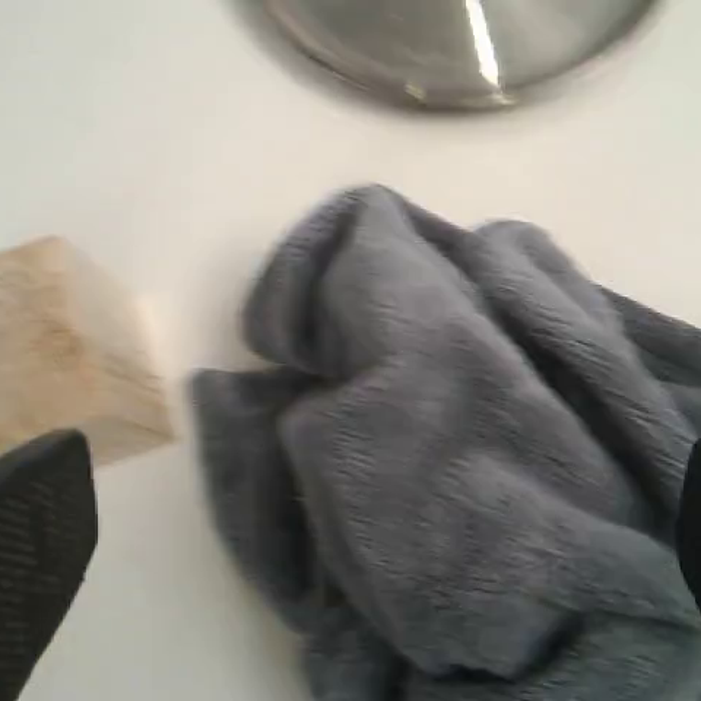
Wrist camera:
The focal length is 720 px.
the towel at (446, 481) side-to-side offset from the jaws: right: 2.2 centimeters
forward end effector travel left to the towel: 10.6 centimeters
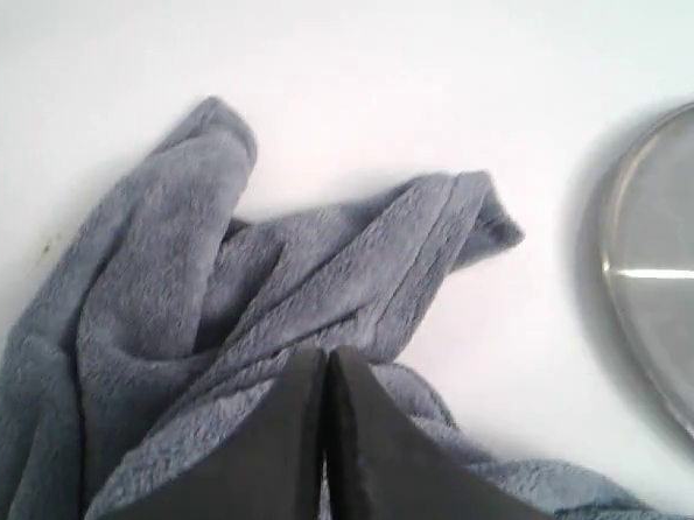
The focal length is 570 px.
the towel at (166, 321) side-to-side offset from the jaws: left: 7.8 centimeters
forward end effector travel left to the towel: 16.2 centimeters
